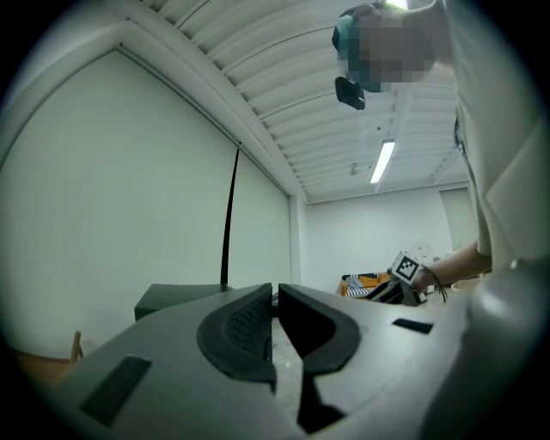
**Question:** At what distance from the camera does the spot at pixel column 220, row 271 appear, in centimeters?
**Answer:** 110.5 cm

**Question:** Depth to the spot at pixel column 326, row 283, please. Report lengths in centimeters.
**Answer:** 312.2 cm

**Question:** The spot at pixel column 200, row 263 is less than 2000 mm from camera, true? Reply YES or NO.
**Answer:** YES

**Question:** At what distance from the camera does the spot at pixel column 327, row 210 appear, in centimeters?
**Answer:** 362.9 cm

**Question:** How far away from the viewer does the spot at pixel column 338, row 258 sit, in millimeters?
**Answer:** 3182 mm

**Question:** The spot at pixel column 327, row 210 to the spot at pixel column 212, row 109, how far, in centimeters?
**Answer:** 351.9 cm

